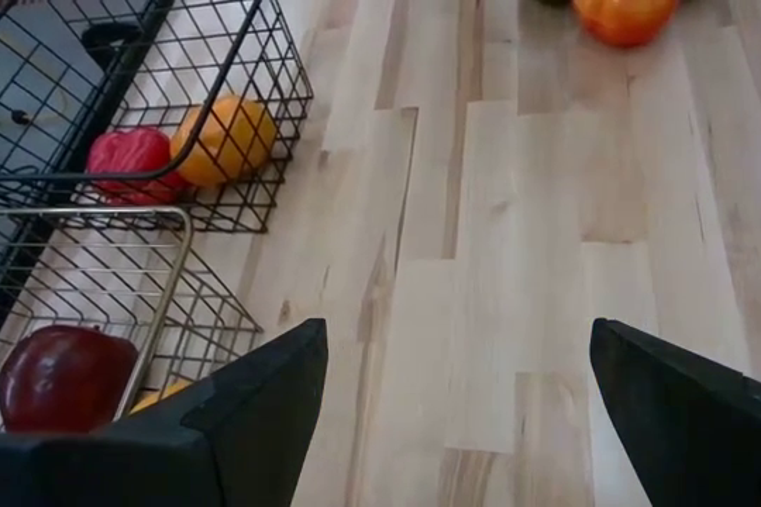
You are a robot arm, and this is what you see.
Without any mirroring error, which side of the gripper does the dark red apple at column 65, row 379 show up on in the camera image, right or left? Left.
Scanning the photo bottom row first and moving up, which gets encountered later, the red pepper at column 128, row 152 or the dark red apple at column 65, row 379? The red pepper.
If the photo were a map with north at the top, would the red pepper at column 128, row 152 be north of the dark red apple at column 65, row 379? Yes.
